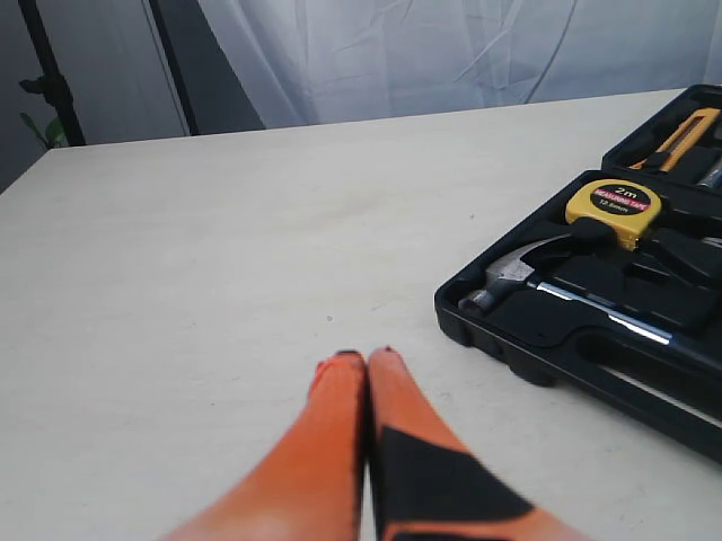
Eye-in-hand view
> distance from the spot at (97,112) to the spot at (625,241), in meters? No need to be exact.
1.07 m
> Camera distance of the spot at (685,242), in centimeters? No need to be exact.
38 cm
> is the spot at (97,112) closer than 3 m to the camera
yes
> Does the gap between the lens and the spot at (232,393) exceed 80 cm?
no
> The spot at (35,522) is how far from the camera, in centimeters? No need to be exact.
29 cm
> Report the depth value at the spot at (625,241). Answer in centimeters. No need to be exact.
40 cm
